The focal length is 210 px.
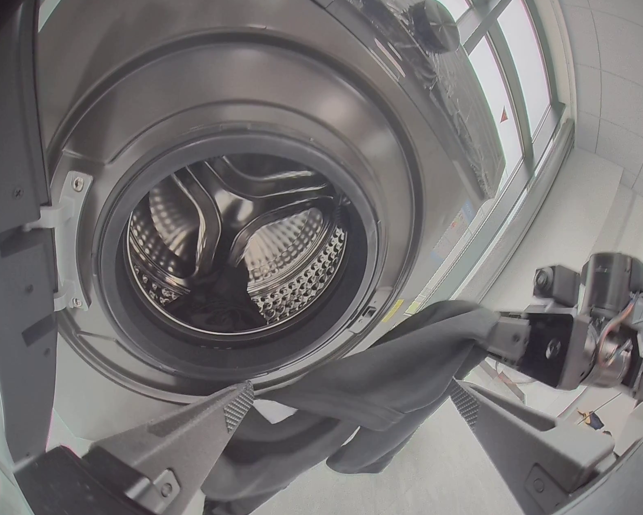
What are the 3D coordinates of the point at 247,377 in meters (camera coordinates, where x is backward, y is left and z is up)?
(-0.291, 0.119, -0.181)

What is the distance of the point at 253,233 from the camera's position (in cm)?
48.7

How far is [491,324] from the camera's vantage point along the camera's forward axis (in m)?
0.113

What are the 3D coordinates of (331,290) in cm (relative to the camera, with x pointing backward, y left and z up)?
(-35.6, -1.6, -5.5)

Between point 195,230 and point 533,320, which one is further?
point 195,230

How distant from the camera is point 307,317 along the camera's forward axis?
366 millimetres

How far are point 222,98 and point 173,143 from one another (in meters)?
0.047

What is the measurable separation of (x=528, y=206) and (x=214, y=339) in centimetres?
249.5

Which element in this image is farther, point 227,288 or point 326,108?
point 227,288

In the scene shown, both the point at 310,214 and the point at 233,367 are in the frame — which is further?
the point at 310,214

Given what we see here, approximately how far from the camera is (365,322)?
13.96 inches

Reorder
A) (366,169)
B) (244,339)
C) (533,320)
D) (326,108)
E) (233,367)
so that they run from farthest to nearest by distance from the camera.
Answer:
(244,339) > (233,367) > (366,169) > (326,108) > (533,320)

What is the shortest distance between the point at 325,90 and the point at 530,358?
260 mm

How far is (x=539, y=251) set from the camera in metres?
1.468

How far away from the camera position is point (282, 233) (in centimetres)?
54.8

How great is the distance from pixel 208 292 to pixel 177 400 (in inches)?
7.77

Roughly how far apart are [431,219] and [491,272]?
1.994m

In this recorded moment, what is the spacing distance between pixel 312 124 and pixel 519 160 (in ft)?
7.722

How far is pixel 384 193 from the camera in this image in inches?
9.12

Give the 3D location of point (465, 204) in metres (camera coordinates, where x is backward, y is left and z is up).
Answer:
(-0.293, -0.230, 0.091)

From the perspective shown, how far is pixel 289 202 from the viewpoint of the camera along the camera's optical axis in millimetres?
497

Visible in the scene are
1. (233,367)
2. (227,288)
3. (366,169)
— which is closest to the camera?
(366,169)

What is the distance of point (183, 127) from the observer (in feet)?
0.419
